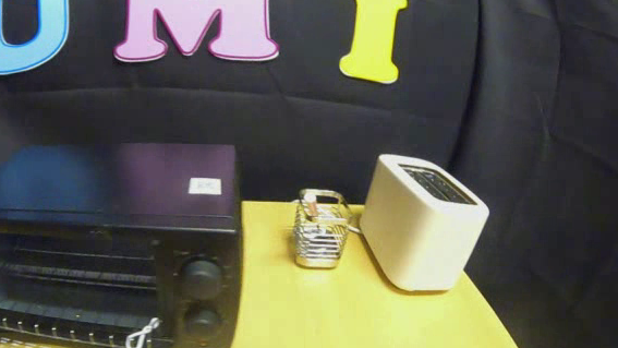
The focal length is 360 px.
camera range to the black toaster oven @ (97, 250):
38.8 cm
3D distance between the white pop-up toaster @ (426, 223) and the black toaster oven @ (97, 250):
43.9 cm
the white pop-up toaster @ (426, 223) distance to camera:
46.6 cm
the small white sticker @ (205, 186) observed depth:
34.8 cm
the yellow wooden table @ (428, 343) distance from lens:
41.3 cm
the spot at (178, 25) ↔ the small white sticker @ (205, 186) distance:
54.7 cm
